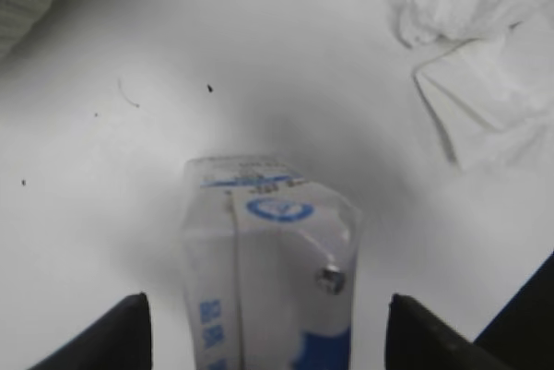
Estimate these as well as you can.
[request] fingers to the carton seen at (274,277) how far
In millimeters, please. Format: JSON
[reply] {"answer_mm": 38}
